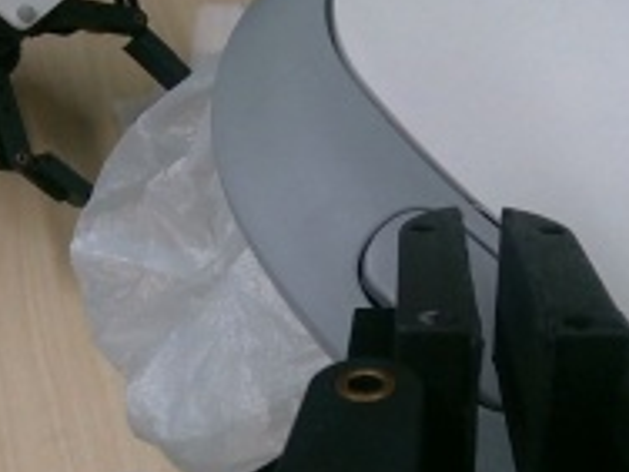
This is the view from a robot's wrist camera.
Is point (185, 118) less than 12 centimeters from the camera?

no

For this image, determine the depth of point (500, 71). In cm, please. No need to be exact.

15 centimeters

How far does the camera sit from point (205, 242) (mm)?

157 millimeters

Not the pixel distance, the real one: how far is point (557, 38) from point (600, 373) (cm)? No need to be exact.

10 centimeters

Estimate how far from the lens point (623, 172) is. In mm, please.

135 millimeters

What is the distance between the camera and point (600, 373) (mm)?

71 millimeters

